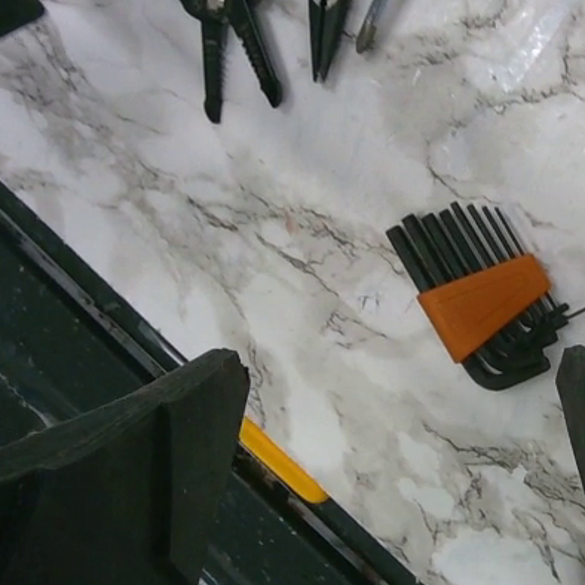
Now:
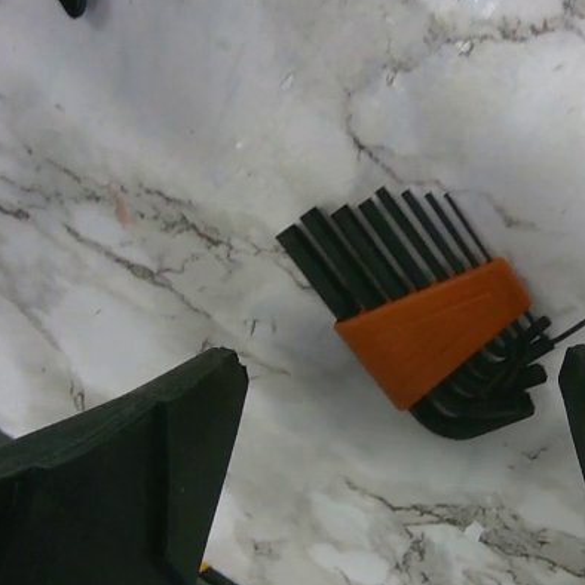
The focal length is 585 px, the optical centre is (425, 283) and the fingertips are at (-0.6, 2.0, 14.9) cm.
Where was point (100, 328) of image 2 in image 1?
[269, 303]
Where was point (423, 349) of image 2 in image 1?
[474, 311]
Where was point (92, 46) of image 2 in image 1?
[282, 125]
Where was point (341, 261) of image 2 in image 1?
[425, 251]
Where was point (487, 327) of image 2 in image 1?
[518, 302]
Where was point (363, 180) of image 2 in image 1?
[436, 198]
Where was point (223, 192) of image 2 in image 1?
[350, 209]
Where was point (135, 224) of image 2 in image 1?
[297, 232]
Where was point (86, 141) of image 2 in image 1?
[273, 181]
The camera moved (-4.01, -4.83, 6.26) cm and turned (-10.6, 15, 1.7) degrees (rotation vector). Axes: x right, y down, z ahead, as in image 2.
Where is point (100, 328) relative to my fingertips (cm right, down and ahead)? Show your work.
Match in image 1: (269, 303)
Lens distortion: small
Corrected for the turn = (269, 303) rotated by (10.6, -15, -1.7) degrees = (84, 197)
Shift in y = 197 − 328 = -131 px
Pixels from centre = 197 − 283 = -86 px
Depth = (focal length × move down − pixels from centre × move ahead) ÷ shift = (585 × (-4.83) − (-86) × 6.26) ÷ (-131) = (-2825.55 − (-538.36)) ÷ (-131) = -2287.19 ÷ (-131) = 17.5 cm
Right of the camera = (x − centre x) × depth ÷ focal length = (100 − 425) × 17.5 ÷ 585 = -9.7 cm
Down from the camera = (y − centre y) × depth ÷ focal length = (328 − 283) × 17.5 ÷ 585 = 1.3 cm
Offset = (right, down, depth) − fingertips = (-9.7, 1.3, 17.5) − (-0.6, 2.0, 14.9) = (-9.1, -0.7, 2.6) cm
Is that point where the fingertips would close? no
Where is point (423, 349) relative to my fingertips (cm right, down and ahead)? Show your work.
Match in image 1: (474, 311)
Lens distortion: small
Corrected for the turn = (474, 311) rotated by (10.6, -15, -1.7) degrees = (318, 202)
Shift in y = 202 − 349 = -147 px
Pixels from centre = 202 − 283 = -81 px
Depth = (focal length × move down − pixels from centre × move ahead) ÷ shift = (585 × (-4.83) − (-81) × 6.26) ÷ (-147) = (-2825.55 − (-507.06)) ÷ (-147) = -2318.49 ÷ (-147) = 15.8 cm
Right of the camera = (x − centre x) × depth ÷ focal length = (423 − 425) × 15.8 ÷ 585 = -0.1 cm
Down from the camera = (y − centre y) × depth ÷ focal length = (349 − 283) × 15.8 ÷ 585 = 1.8 cm
Offset = (right, down, depth) − fingertips = (-0.1, 1.8, 15.8) − (-0.6, 2.0, 14.9) = (0.5, -0.2, 0.9) cm
Is that point where the fingertips would close? maybe
